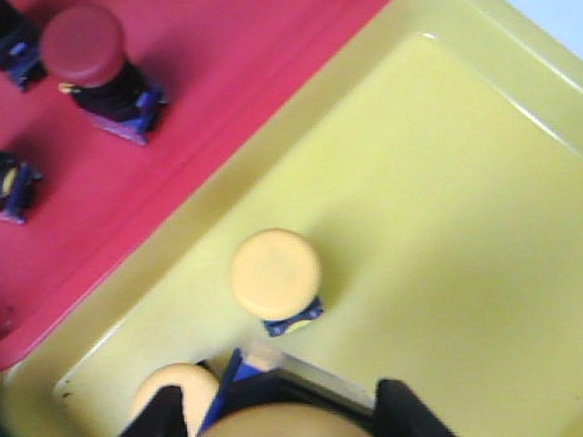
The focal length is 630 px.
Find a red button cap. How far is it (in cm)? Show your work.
Pixel: (83, 40)
Endpoints: (41, 46), (123, 46)
Apparent size = 123 - 41 = 82 px
Physical size: about 3.7 cm
Depth = focal length * physical size / apparent size = 630 * 3.7 / 82 = 28.4 cm
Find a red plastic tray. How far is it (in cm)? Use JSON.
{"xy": [232, 37], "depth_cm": 36.3}
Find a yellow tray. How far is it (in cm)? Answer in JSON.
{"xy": [491, 204], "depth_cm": 33.1}
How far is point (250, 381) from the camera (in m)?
0.116
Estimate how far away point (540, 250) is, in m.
0.324
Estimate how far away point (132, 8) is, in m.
0.372
